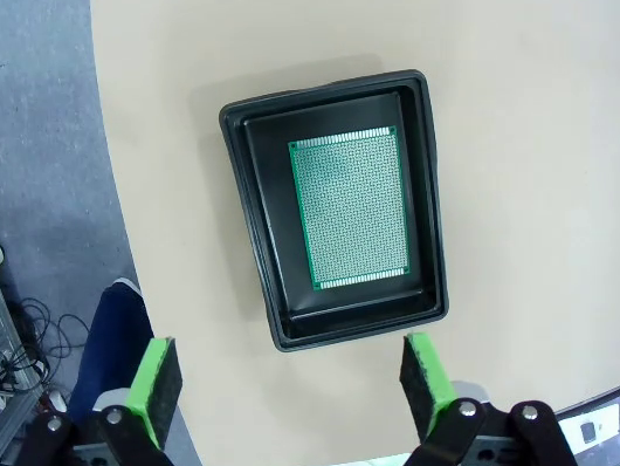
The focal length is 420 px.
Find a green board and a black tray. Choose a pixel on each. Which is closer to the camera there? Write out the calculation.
Green board: at (345, 173), depth ≈ 30.4 cm
Black tray: at (307, 317), depth ≈ 33.5 cm
Depths: 30.4 < 33.5
Answer: green board
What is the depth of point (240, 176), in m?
0.274
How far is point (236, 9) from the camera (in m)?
0.269
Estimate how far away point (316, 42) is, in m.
0.278
